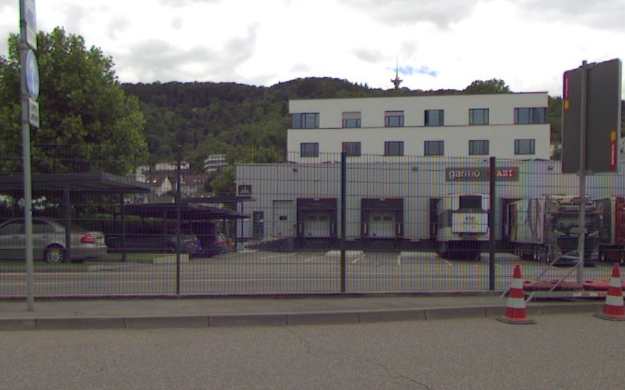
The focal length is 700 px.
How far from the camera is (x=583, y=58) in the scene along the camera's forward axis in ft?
36.8

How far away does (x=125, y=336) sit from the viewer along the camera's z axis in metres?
7.37

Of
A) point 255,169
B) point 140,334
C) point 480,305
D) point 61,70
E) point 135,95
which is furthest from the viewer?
point 255,169

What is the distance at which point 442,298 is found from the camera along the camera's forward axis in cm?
993

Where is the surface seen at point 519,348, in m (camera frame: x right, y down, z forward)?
(2.15, 1.55, 7.51)

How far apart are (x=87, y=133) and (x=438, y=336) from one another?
75.1ft

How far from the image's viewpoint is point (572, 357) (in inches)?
283

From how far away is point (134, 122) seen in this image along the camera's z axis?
2940 cm

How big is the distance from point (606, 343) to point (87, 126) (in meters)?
22.1

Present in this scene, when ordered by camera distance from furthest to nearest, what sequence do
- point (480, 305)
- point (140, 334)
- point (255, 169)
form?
point (255, 169) > point (480, 305) > point (140, 334)

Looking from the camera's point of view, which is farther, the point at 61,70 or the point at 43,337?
the point at 61,70

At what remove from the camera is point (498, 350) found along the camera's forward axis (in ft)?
24.4

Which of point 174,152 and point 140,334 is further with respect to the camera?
point 174,152

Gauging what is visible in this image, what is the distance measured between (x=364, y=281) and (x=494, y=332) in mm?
4804

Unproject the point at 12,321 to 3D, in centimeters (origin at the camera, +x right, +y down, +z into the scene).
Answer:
(-341, 138, 766)

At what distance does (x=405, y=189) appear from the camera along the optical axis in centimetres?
5841

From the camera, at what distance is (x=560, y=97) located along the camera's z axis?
11.8 meters

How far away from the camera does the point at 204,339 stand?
734 cm

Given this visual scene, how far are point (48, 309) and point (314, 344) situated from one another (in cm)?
323

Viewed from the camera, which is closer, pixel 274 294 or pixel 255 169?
pixel 274 294

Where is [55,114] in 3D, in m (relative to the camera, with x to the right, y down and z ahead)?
(-9.62, -2.88, 25.49)

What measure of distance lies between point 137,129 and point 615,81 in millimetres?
20234

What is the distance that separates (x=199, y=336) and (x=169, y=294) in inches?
94.0
